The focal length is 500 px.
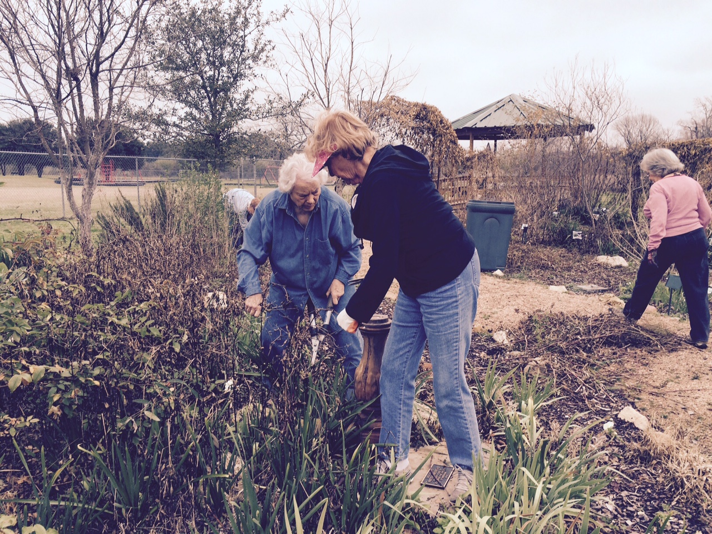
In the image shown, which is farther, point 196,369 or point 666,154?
point 666,154

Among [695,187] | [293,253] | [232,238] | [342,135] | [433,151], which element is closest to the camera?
[342,135]

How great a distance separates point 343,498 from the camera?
6.23 ft

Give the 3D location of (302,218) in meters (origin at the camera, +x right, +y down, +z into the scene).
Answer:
(-0.31, -0.28, 2.93)

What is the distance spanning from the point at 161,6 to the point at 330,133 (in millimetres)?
5434

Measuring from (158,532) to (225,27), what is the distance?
20963 mm

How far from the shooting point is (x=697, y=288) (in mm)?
4258

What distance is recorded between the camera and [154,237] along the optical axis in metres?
4.43

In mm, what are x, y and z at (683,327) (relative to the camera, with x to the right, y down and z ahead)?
(3133, 582, 4809)

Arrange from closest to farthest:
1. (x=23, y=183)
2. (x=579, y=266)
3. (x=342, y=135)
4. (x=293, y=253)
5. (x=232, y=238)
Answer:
(x=342, y=135) → (x=293, y=253) → (x=232, y=238) → (x=579, y=266) → (x=23, y=183)

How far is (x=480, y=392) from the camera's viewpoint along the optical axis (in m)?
2.83

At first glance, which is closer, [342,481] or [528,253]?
[342,481]

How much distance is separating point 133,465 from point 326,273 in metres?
1.42

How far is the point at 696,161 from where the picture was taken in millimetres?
8945

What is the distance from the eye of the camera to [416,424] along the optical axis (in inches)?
113

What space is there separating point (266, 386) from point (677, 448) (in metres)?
2.16

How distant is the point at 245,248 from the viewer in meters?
2.90

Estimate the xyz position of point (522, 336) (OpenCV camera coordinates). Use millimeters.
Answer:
(1486, 620, 4504)

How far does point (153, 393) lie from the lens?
206 cm

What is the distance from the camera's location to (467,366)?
380cm

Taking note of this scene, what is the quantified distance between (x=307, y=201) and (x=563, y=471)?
182 cm

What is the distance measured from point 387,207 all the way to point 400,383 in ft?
2.71

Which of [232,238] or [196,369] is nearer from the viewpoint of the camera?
[196,369]
